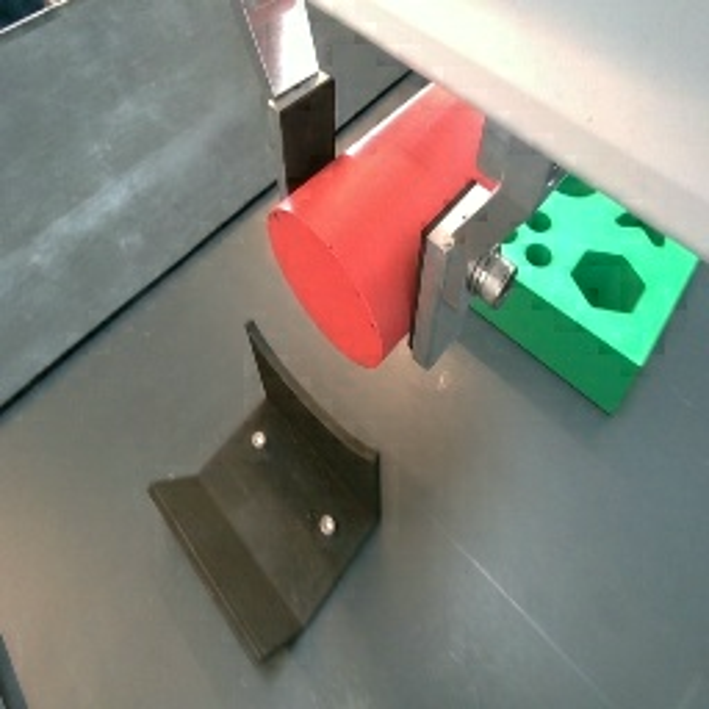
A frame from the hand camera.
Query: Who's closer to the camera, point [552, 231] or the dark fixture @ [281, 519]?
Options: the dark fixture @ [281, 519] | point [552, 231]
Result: the dark fixture @ [281, 519]
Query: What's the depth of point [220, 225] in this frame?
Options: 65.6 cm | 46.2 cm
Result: 46.2 cm
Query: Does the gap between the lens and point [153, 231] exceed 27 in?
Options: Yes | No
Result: No
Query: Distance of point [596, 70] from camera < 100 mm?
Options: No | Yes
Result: Yes
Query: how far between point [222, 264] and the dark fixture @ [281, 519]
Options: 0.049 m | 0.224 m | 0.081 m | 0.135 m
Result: 0.224 m
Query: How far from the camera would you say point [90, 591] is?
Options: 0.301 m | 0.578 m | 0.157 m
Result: 0.301 m
